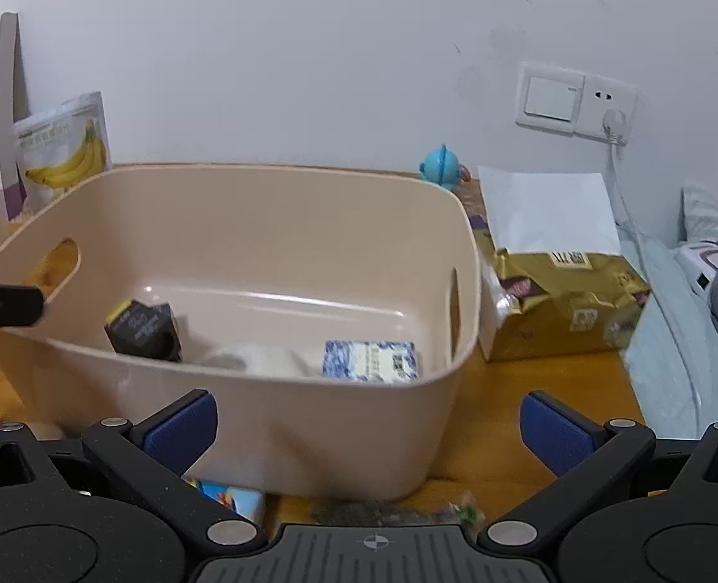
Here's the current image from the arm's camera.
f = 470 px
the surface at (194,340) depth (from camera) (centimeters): 35.7
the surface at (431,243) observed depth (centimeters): 33.7
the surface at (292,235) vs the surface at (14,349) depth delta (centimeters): 17.3
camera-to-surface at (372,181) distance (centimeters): 33.5
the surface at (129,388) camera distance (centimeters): 19.1
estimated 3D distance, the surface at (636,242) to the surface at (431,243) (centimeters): 29.1
